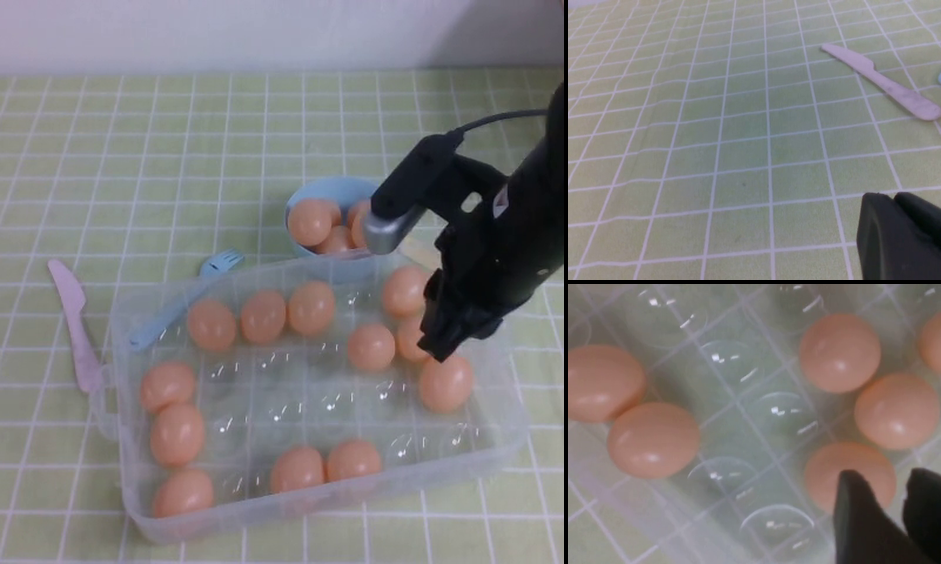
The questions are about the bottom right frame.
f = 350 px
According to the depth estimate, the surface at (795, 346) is 9.2 inches from the camera.
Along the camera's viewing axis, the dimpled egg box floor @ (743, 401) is 9.4 inches out.
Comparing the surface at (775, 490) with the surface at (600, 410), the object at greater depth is the surface at (775, 490).
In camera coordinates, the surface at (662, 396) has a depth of 9.4 inches.
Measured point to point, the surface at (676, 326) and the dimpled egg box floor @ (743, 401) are 2.6 inches apart.
